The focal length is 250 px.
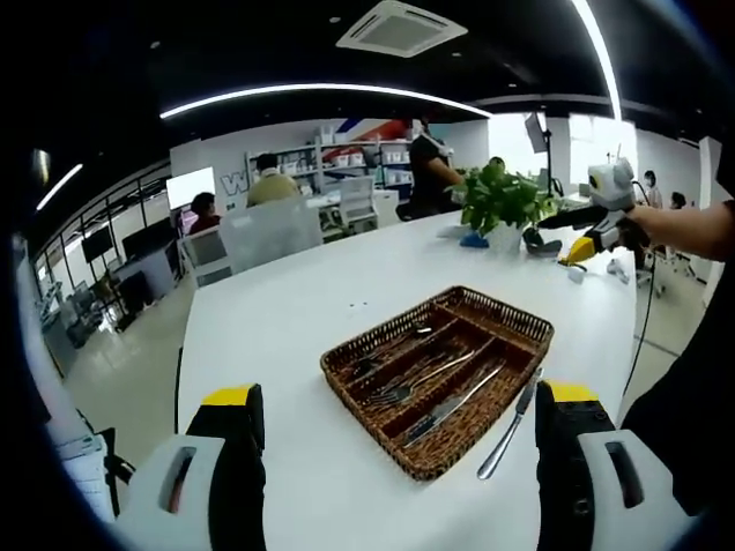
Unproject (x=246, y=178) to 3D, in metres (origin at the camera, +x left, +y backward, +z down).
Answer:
(2.451, -4.193, -1.935)

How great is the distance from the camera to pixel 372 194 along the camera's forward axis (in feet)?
9.263

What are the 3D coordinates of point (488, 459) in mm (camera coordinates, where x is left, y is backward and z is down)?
(-145, -213, 230)

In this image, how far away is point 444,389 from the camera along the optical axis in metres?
0.307

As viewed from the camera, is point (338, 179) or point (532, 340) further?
point (338, 179)

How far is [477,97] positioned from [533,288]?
532.8cm

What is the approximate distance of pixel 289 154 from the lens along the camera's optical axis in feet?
14.440

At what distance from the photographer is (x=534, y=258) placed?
0.725 metres

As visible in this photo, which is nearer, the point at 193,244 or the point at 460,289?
the point at 460,289

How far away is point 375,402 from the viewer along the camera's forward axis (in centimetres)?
33.0

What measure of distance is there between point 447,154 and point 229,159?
438.3 cm

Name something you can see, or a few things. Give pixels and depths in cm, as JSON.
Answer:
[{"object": "white table", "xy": [262, 335], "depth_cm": 53.0}, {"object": "potted plant", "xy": [503, 205], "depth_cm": 66.9}, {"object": "wicker tray", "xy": [444, 380], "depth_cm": 30.3}]

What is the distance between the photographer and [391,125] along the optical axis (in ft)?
16.458

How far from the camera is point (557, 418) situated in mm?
59

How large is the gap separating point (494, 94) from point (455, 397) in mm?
5549

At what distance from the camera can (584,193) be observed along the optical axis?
2.635 meters

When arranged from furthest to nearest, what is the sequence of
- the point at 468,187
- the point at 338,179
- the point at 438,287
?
1. the point at 338,179
2. the point at 468,187
3. the point at 438,287

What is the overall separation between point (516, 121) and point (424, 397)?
19.821 feet
